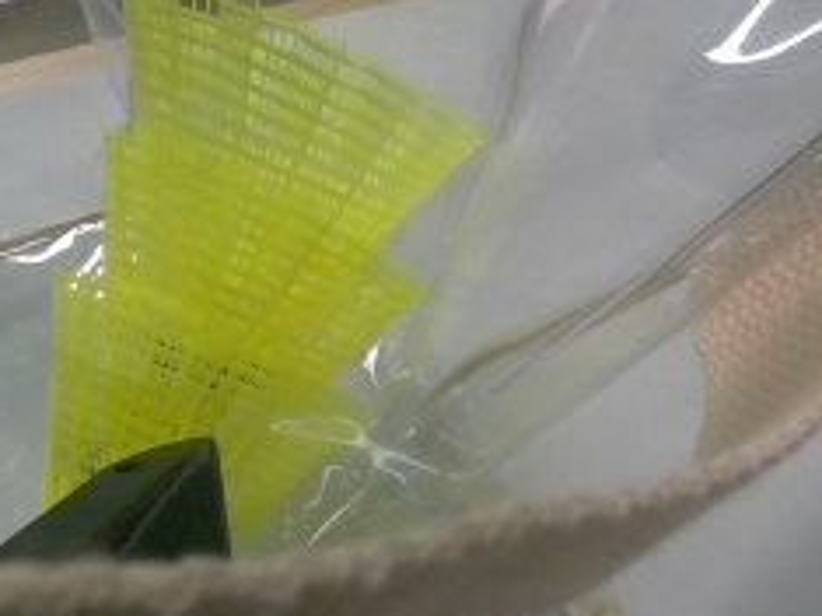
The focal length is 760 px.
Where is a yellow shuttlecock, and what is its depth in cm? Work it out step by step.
Location: (278, 155)
Edges: (107, 241), (399, 314)
Size in pixels = √((399 − 107)² + (314 − 241)²) = 301 px
True size ≈ 5.1 cm
Depth = focal length × true size / size in pixels = 760 × 5.1 / 301 = 12.9 cm
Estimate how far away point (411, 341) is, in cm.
23.8
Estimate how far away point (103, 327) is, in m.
0.12
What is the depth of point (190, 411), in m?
0.13
